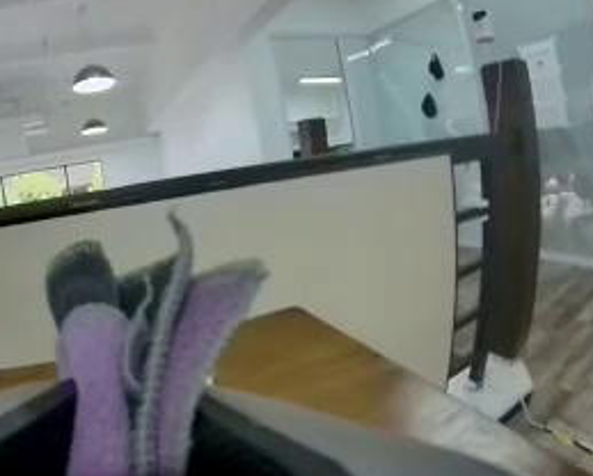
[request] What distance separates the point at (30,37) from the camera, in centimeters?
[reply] 301.8 cm.
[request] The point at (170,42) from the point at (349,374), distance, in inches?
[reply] 191.5 in.
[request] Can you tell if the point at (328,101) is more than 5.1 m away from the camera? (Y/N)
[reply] N.
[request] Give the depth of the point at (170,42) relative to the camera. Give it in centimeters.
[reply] 408.1 cm.
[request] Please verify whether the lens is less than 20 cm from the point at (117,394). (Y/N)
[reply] Y.
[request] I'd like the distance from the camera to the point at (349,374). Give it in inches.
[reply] 20.1 in.
